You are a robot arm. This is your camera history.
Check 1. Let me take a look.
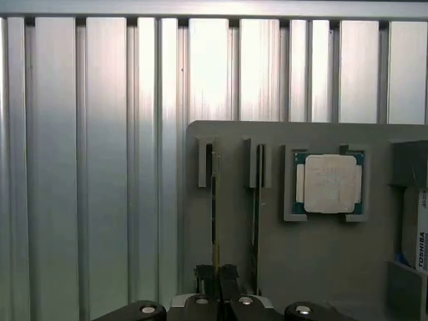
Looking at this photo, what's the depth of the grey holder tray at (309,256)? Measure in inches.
I'd say 10.1 inches.
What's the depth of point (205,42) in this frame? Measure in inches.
Point (205,42) sits about 10.3 inches away.
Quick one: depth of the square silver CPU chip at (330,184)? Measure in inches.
It's roughly 9.7 inches from the lens.
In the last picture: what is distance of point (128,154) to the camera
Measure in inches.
Close to 10.0 inches.
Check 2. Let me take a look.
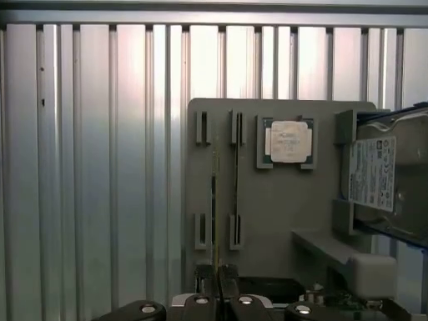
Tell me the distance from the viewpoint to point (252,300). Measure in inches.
4.3 inches from the camera.
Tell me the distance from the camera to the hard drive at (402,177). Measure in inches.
Around 10.4 inches.
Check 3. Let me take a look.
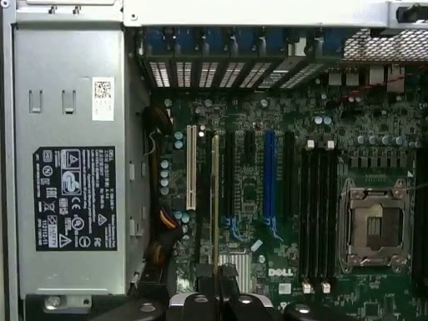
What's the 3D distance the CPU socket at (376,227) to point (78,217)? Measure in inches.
About 12.1 inches, straight-line.
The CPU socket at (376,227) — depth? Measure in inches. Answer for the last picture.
Around 14.2 inches.
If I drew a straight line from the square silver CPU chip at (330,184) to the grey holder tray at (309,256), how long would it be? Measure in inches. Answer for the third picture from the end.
Close to 2.3 inches.
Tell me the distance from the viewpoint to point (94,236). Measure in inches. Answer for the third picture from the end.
9.8 inches or so.
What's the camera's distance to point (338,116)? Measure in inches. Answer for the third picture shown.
14.1 inches, roughly.
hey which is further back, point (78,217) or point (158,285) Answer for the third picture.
Point (158,285), it's more distant.
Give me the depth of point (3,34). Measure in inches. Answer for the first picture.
9.8 inches or so.
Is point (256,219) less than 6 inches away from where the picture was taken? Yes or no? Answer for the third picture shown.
no
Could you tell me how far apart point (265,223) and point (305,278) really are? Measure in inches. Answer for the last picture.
I get 3.0 inches.
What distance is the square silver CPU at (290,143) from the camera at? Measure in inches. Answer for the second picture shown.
That's 13.8 inches.
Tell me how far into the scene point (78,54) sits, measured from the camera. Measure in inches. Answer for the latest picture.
About 7.7 inches.
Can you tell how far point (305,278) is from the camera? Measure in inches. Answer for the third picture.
Around 13.8 inches.
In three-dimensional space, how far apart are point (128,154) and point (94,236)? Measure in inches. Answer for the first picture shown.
Just about 2.8 inches.
